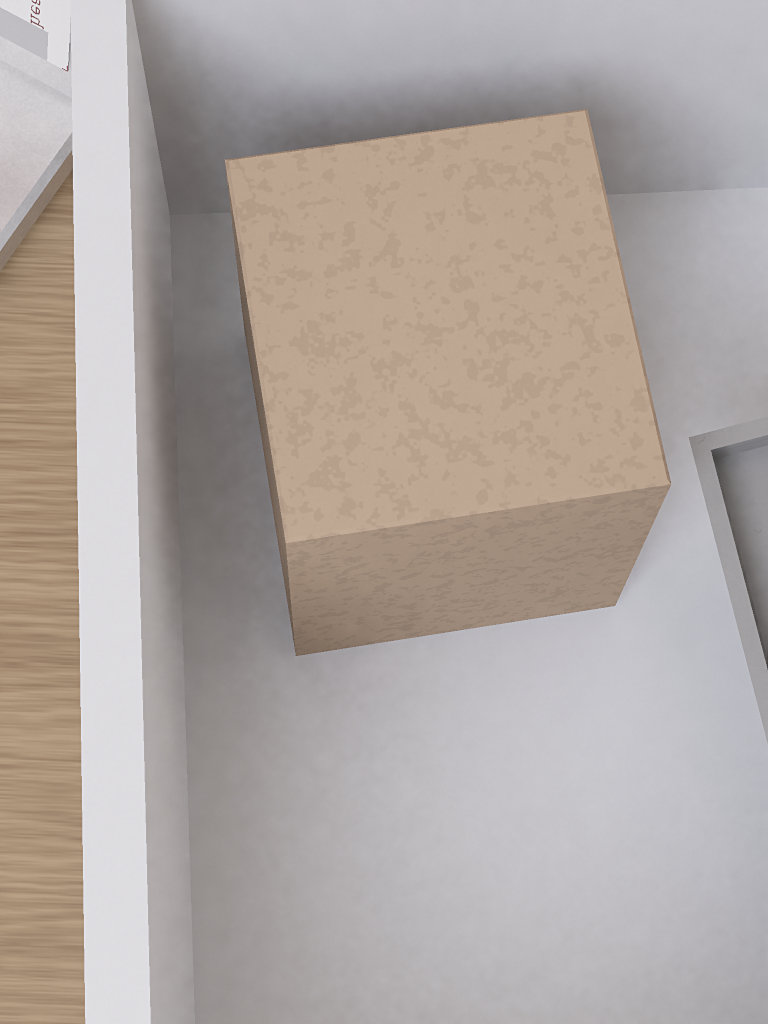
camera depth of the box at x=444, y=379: 42.4 centimeters
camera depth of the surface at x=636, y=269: 53.6 centimeters
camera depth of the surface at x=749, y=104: 50.1 centimeters
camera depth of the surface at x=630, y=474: 41.8 centimeters
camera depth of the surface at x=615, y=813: 48.9 centimeters
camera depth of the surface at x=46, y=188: 53.3 centimeters
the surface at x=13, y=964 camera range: 47.8 centimeters
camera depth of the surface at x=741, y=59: 48.1 centimeters
